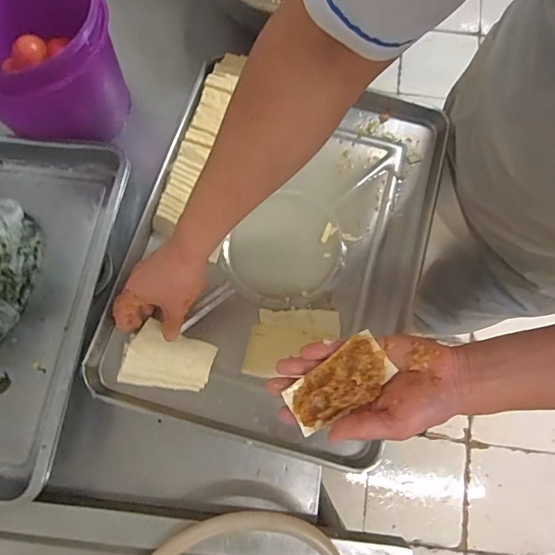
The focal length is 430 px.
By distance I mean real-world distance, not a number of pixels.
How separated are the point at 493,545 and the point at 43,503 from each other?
122.4cm

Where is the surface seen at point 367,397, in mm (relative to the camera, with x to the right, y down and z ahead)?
(90, 119, 424)

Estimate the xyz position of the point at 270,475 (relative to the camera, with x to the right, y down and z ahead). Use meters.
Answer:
(-0.009, 0.274, 0.595)

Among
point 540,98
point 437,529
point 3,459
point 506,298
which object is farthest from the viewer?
point 437,529

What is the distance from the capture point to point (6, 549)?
539mm

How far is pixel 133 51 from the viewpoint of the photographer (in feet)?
2.584

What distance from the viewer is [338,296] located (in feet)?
2.159

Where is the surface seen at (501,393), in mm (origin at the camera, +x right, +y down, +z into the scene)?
(211, 109, 401)

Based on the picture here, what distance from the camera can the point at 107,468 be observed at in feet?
1.927

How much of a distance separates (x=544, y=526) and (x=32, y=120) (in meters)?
1.561

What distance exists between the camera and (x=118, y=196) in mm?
617

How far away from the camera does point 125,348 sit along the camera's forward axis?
60.3 cm

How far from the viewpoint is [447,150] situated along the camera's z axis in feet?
2.204

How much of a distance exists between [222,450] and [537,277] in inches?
20.63

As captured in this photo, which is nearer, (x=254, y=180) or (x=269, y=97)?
(x=269, y=97)

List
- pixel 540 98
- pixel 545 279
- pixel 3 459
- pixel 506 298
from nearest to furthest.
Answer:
1. pixel 540 98
2. pixel 3 459
3. pixel 545 279
4. pixel 506 298

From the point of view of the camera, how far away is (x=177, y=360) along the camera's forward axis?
0.593m

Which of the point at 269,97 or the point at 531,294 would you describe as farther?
the point at 531,294

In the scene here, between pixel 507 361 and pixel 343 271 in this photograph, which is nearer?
pixel 507 361

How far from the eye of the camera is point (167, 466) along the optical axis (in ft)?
1.945

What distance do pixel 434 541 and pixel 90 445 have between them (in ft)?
3.510

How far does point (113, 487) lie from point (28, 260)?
33.3 centimetres

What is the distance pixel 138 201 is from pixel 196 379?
0.322 meters
